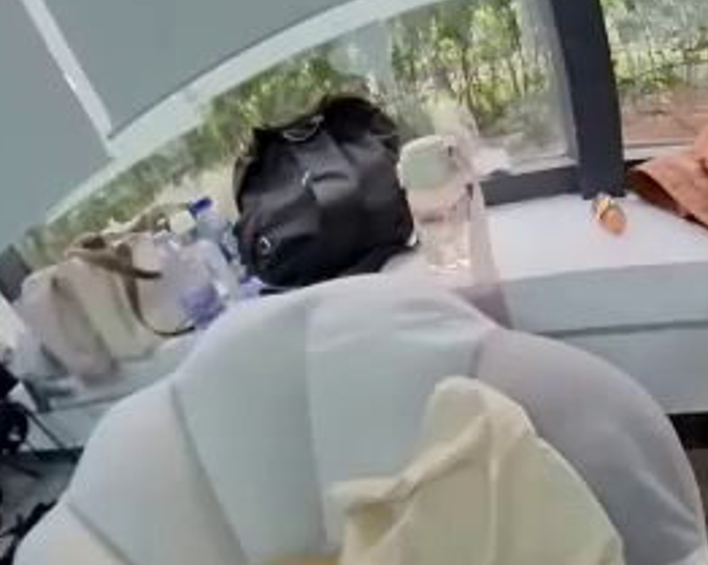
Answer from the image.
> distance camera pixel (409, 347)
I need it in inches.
Looks like 17.4 inches.
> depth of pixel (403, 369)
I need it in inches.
Around 17.1 inches.
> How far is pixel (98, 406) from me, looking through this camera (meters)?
Approximately 0.978 meters.
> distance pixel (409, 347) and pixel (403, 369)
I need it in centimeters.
It comes to 2.5 centimeters.
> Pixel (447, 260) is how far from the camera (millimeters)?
Maybe 591 millimeters.
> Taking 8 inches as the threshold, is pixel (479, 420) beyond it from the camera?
yes
